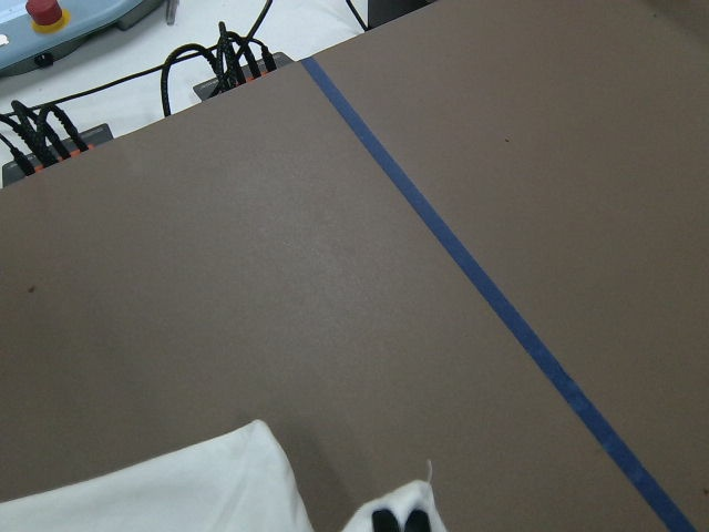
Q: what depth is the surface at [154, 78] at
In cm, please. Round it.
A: 49 centimetres or so.
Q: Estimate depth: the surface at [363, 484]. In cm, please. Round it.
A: I'd say 23 centimetres.
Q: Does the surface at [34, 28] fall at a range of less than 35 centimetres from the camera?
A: No
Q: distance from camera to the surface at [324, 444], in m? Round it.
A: Roughly 0.24 metres.
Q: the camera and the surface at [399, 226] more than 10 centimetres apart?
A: Yes
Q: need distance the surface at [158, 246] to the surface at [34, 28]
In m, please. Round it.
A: Around 0.35 metres.
